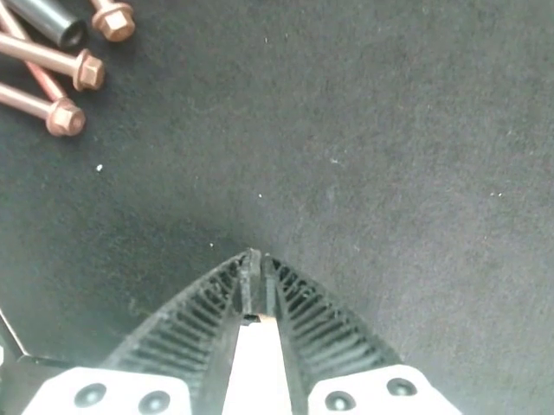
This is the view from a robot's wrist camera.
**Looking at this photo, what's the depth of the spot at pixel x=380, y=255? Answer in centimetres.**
I'd say 22.8 centimetres.

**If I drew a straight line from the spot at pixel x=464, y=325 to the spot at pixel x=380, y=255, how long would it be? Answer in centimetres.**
Roughly 6.9 centimetres.

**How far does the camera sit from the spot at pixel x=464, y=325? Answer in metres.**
0.237 metres, roughly.

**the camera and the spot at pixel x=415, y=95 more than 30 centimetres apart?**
no

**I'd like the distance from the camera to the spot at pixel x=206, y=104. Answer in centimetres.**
The spot at pixel x=206, y=104 sits about 21.0 centimetres away.

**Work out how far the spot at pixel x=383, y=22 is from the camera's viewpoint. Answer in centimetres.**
About 20.1 centimetres from the camera.

